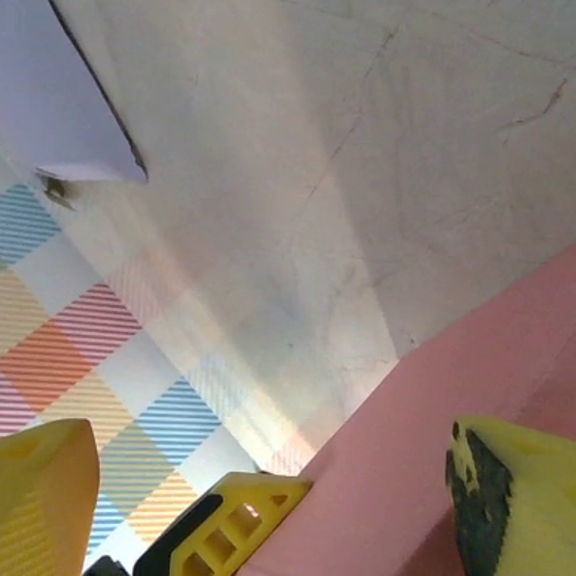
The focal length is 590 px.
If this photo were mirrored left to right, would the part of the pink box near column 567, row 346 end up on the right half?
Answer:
No
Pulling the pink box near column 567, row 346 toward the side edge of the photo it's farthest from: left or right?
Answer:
Left
